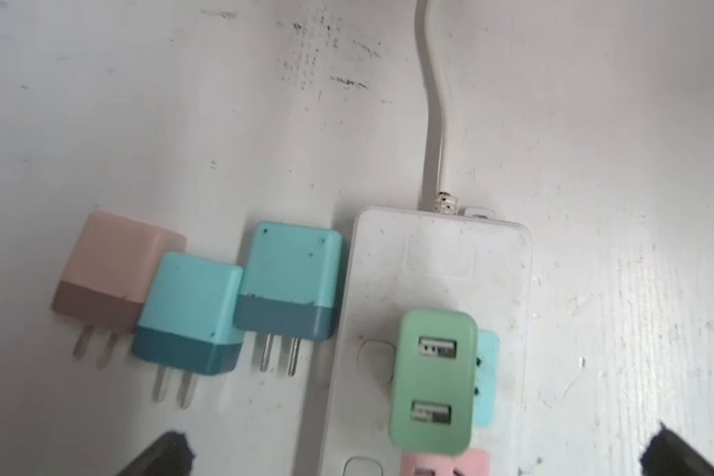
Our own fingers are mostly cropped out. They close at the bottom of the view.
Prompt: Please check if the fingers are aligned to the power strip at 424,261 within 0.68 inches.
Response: no

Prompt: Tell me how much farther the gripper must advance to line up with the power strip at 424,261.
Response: Roughly 102 millimeters ahead of the tips.

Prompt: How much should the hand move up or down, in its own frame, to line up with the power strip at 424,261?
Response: The gripper should go 27 millimeters down.

